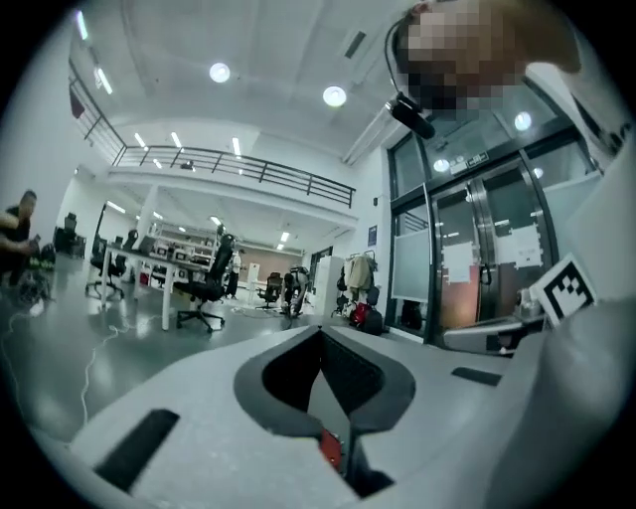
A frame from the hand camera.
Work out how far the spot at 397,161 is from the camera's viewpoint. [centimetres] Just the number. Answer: 331
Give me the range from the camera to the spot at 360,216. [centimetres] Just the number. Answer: 394
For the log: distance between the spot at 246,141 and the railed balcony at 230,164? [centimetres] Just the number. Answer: 263
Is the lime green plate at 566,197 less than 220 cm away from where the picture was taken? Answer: Lime green plate not found
